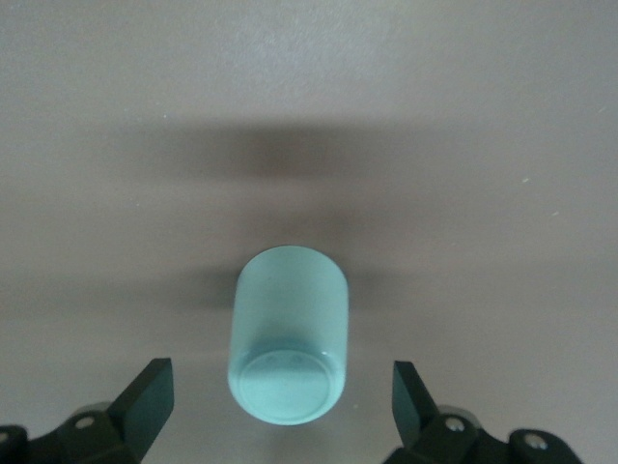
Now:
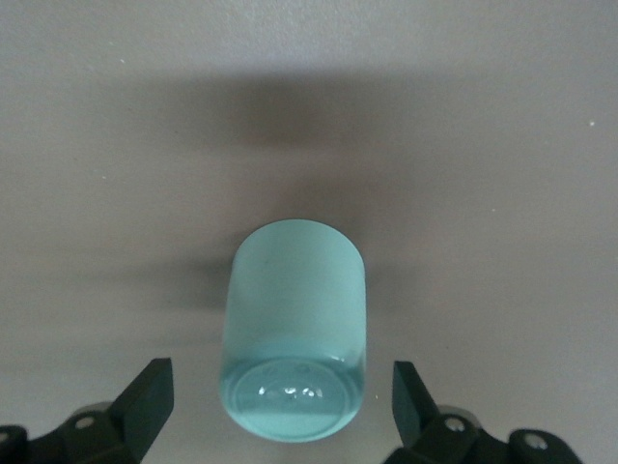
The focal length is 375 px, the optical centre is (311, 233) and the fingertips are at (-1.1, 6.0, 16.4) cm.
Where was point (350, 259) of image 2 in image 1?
[337, 277]
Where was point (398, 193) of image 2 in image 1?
[380, 224]
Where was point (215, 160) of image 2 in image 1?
[226, 195]
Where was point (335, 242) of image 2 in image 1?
[326, 264]
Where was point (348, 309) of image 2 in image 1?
[334, 317]
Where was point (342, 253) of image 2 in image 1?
[331, 273]
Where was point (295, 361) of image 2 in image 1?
[291, 353]
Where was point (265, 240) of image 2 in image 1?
[266, 262]
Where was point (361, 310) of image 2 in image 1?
[345, 319]
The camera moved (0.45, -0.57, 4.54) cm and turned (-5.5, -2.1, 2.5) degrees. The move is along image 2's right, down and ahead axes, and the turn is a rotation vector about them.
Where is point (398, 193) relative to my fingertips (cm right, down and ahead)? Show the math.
Same point in image 1: (380, 224)
Lens distortion: small
Corrected for the turn = (380, 224) rotated by (5.5, 2.1, -2.5) degrees = (394, 184)
Parallax in y = 184 - 193 = -9 px, too small to triangulate
Estimated depth ≈ 19.0 cm
Right of the camera = (x - centre x) * depth / focal length = (398 - 311) * 19.0 / 375 = 4.4 cm
Down from the camera = (y - centre y) * depth / focal length = (193 - 233) * 19.0 / 375 = -2.0 cm
Offset = (right, down, depth) - fingertips = (4.4, -2.0, 19.0) - (-1.1, 6.0, 16.4) = (5.5, -8.0, 2.6) cm
If I closed now, would that point be between the fingertips? no
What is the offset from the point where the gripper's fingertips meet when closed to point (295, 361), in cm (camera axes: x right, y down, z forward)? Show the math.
Same point in image 1: (291, 353)
Lens distortion: small
Corrected for the turn = (291, 353) rotated by (5.5, 2.1, -2.5) degrees = (309, 315)
Parallax in y = 315 - 361 = -46 px
Pixels from centre = 315 - 233 = 82 px
Depth = (focal length * move down - pixels from centre * move ahead) / parallax = (375 * (-0.57) - 82 * 4.54) / (-46) = (-213.75 - 372.28) / (-46) = -586.03 / (-46) = 12.7 cm
Right of the camera = (x - centre x) * depth / focal length = (295 - 311) * 12.7 / 375 = -0.5 cm
Down from the camera = (y - centre y) * depth / focal length = (361 - 233) * 12.7 / 375 = 4.3 cm
Offset = (right, down, depth) - fingertips = (-0.5, 4.3, 12.7) - (-1.1, 6.0, 16.4) = (0.6, -1.7, -3.7) cm
If I closed now, would that point be between the fingertips? no
